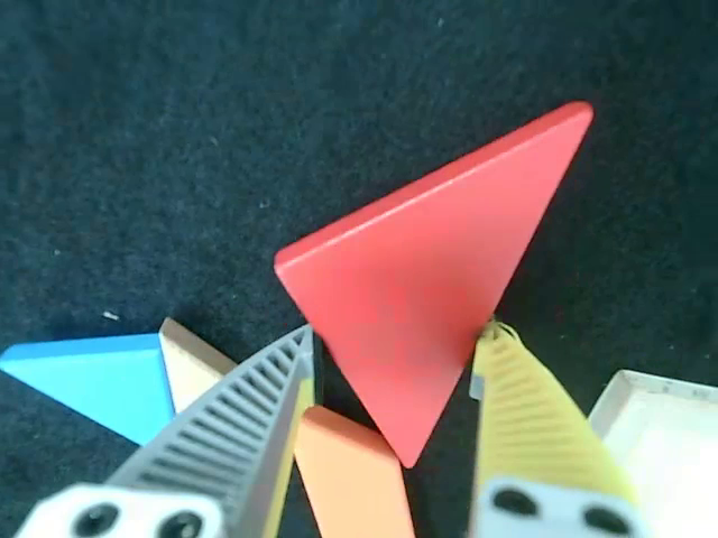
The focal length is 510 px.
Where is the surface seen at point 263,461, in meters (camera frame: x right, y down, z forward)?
(-0.014, 0.033, 0.086)

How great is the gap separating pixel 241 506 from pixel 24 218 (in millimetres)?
74

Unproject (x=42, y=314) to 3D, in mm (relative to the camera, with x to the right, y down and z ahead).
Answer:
(-68, 12, 115)

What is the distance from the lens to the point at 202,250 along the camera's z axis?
0.109 metres

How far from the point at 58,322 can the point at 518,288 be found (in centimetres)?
10.4

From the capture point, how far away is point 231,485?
7.9 centimetres

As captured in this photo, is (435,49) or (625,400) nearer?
(435,49)

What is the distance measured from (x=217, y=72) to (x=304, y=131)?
1.9 cm

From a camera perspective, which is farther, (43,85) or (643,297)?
(643,297)

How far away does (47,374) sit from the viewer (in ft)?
0.368

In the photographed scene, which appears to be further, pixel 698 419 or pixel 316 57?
pixel 698 419

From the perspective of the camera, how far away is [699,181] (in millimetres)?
104

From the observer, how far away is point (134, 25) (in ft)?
0.299

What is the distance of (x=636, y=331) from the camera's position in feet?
0.388

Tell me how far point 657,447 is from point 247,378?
10.5cm

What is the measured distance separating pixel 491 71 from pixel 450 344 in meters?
0.058

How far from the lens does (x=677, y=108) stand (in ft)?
0.322

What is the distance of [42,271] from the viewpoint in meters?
0.111

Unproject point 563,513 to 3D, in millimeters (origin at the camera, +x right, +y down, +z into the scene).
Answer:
(30, 35, 71)

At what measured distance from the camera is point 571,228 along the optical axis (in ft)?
0.355
